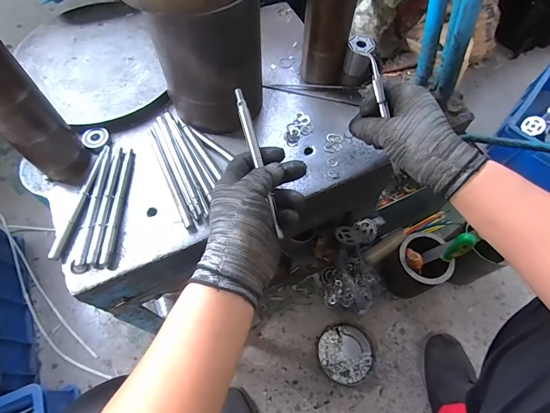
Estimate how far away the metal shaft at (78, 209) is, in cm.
43.7
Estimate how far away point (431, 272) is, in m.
0.74
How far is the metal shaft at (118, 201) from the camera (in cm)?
44.0
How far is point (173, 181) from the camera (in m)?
0.46
